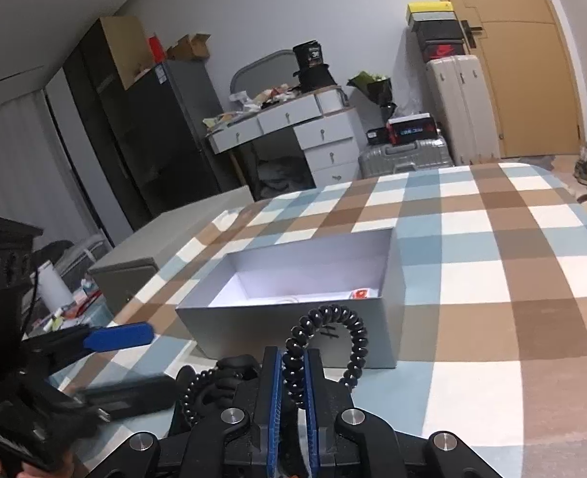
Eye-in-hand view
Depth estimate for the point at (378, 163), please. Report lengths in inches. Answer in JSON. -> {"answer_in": 56.9}
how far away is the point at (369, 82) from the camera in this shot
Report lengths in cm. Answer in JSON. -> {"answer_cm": 163.5}
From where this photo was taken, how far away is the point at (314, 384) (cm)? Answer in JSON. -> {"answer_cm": 8.9}
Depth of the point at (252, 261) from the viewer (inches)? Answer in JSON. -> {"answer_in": 12.3}
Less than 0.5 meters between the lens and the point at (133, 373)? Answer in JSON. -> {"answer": true}
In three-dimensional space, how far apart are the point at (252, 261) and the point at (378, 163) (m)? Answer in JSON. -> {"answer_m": 1.294}
